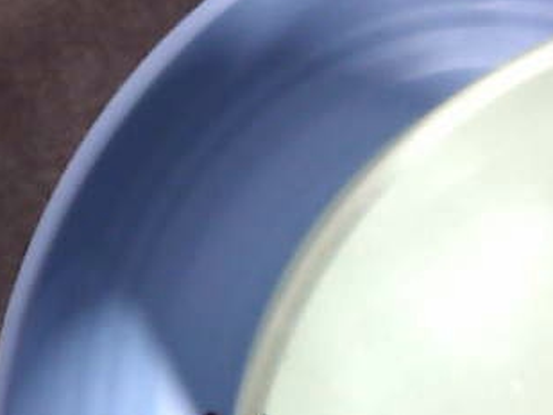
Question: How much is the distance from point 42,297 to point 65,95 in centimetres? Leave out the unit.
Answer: 4.1

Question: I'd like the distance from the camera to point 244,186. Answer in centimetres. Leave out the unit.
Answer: 15.8

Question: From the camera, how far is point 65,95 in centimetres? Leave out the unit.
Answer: 15.5

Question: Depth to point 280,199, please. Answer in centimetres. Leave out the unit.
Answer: 16.1

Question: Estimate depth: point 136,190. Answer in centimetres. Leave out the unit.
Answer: 14.5

